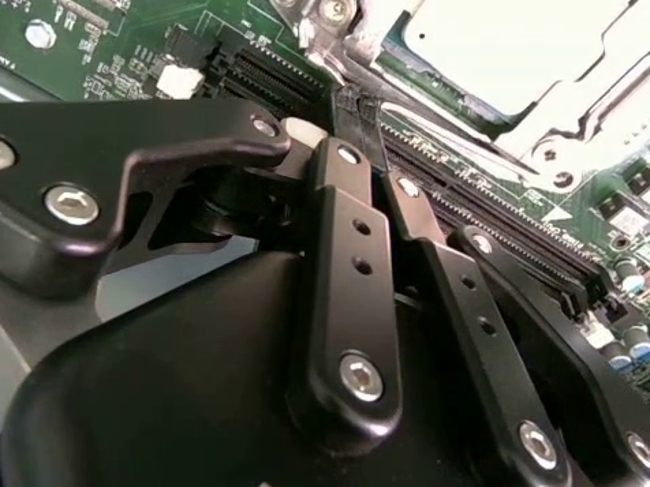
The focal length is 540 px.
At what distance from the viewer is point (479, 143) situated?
155 mm

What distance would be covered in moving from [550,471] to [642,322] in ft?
0.477

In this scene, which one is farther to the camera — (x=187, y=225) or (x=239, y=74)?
(x=239, y=74)

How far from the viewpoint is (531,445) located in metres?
0.076

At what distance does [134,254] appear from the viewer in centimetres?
10.3

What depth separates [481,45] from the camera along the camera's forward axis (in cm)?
13.3

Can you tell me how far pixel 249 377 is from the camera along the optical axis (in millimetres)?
70

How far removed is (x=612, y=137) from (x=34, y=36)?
6.44 inches

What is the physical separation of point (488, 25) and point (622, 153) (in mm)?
59

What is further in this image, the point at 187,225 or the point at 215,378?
the point at 187,225

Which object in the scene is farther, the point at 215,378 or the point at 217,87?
the point at 217,87

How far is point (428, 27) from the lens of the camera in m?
0.131

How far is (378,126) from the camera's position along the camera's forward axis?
14.5cm

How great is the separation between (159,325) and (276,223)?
5.5 centimetres

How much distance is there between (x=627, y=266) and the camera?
0.176m

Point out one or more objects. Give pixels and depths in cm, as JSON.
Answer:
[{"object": "cpu", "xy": [523, 11], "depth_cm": 12.8}]

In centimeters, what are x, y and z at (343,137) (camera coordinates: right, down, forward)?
(0.5, -2.7, 13.8)

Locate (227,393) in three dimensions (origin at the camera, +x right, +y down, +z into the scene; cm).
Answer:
(-1.2, 1.9, 6.7)
